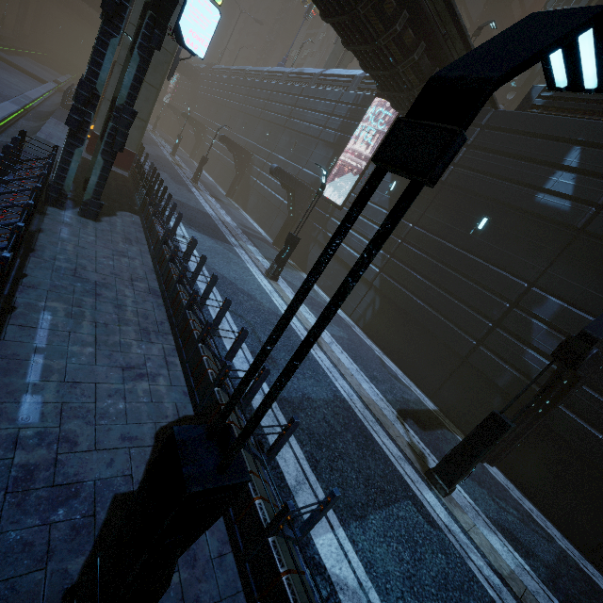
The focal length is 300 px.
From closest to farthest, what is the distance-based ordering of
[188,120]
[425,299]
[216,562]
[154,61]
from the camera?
[216,562] → [425,299] → [154,61] → [188,120]

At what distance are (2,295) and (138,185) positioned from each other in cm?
1090

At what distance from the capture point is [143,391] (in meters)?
5.34

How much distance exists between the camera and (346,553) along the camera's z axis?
4.83 metres

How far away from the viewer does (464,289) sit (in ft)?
42.0

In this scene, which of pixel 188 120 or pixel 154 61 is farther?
pixel 188 120

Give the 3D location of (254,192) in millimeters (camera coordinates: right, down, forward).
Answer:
(-4433, -10343, 28656)

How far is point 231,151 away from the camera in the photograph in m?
29.1

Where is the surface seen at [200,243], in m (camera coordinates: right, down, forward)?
(-4.66, -2.67, 13.88)

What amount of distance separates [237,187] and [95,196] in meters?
23.1

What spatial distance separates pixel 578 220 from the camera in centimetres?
1056

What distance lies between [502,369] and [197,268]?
1138cm

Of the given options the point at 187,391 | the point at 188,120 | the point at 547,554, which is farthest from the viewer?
the point at 188,120

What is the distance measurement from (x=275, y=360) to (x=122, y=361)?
4.08 metres

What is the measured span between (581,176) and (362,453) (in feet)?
40.5

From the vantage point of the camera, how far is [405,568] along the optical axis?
5.20m

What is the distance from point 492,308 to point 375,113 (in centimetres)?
1439

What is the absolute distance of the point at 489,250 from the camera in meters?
12.6

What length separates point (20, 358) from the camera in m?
4.62

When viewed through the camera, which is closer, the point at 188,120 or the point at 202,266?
the point at 202,266

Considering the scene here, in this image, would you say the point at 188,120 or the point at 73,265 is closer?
the point at 73,265

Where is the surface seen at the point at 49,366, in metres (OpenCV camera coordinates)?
(-3.98, 1.03, 4.76)

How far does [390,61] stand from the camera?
11.9 m
